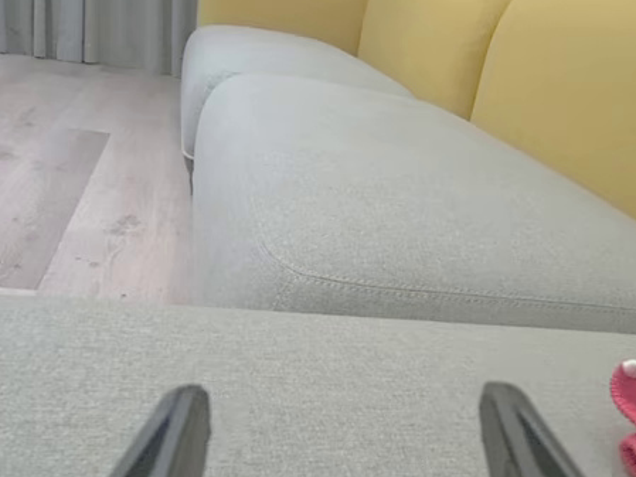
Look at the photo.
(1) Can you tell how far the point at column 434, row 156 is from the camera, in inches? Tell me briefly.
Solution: About 37.7 in.
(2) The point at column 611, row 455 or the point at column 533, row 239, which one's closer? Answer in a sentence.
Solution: The point at column 611, row 455 is closer to the camera.
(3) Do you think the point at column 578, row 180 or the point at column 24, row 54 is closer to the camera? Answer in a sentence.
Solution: The point at column 578, row 180 is closest.
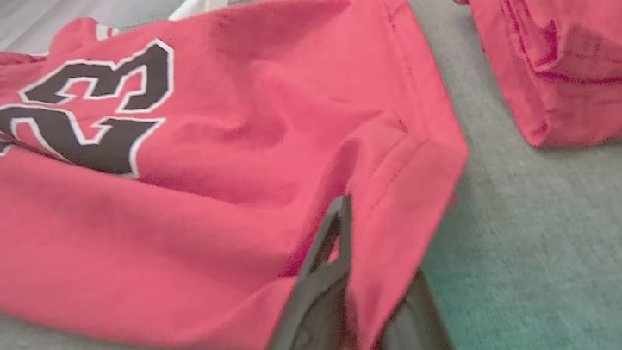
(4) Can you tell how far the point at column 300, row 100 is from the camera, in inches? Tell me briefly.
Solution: About 7.2 in.
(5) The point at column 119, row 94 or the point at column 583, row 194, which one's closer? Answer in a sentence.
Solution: The point at column 583, row 194 is closer to the camera.
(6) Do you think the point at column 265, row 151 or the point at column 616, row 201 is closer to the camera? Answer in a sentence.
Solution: The point at column 616, row 201 is closest.
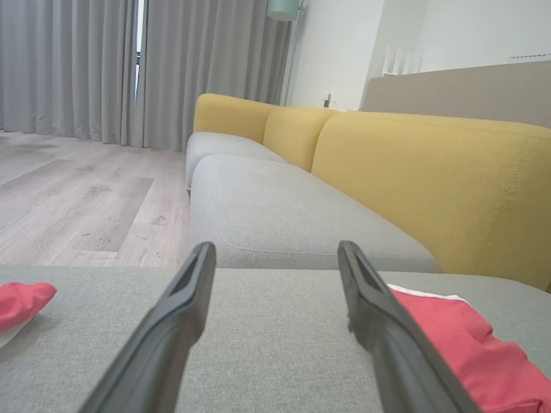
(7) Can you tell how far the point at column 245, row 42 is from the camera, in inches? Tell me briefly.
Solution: About 132.0 in.
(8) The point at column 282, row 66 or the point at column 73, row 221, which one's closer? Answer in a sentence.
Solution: The point at column 73, row 221 is closer to the camera.
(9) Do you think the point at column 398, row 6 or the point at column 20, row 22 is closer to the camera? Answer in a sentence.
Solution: The point at column 398, row 6 is closest.
